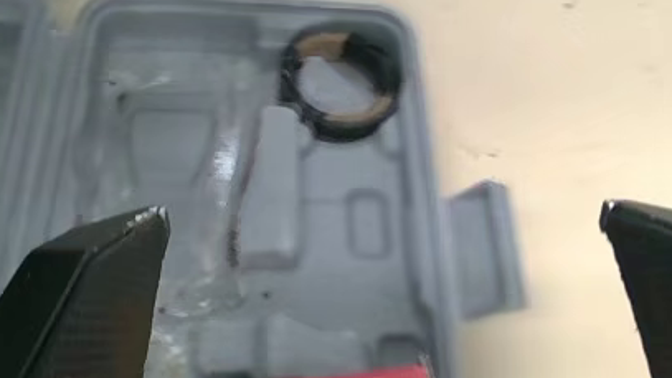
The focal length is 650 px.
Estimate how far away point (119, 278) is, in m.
0.080
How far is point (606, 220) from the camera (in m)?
0.097
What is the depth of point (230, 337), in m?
0.186
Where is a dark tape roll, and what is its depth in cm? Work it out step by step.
Pixel: (365, 47)
Endpoints: (281, 81), (402, 81)
Size in the image = 402 - 281 = 121 px
Real size ≈ 4.2 cm
Distance from the camera = focal length · real size / size in the image = 650 · 4.2 / 121 = 22.6 cm
